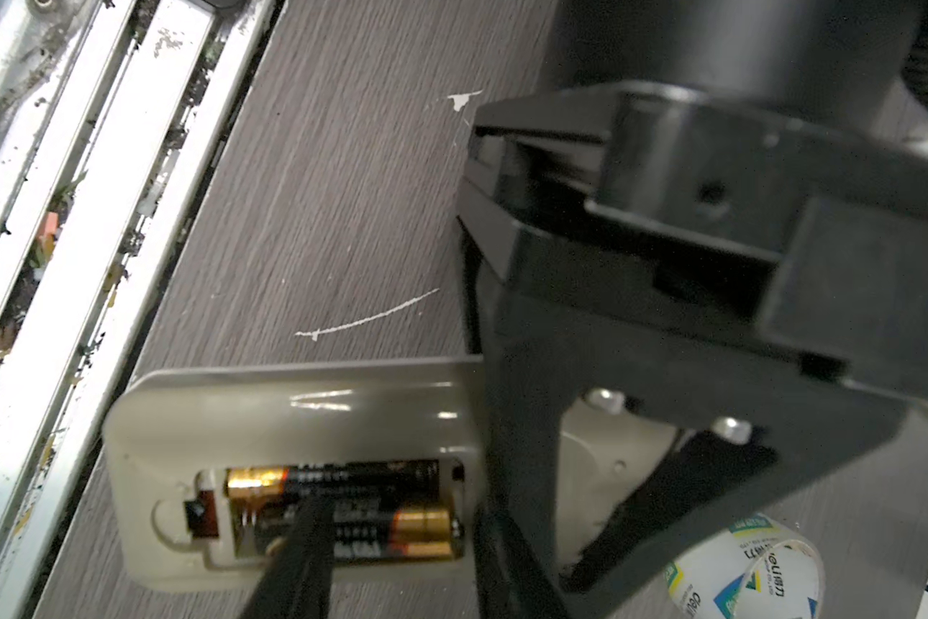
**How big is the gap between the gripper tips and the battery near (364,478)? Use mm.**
13 millimetres

